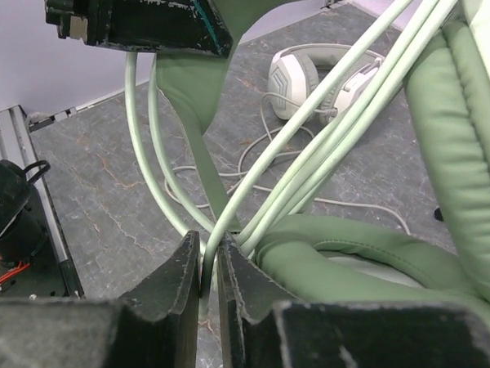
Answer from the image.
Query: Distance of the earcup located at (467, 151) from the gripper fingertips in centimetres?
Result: About 9.7 cm
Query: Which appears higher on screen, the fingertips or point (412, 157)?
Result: Point (412, 157)
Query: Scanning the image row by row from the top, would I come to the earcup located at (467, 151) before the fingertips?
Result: Yes
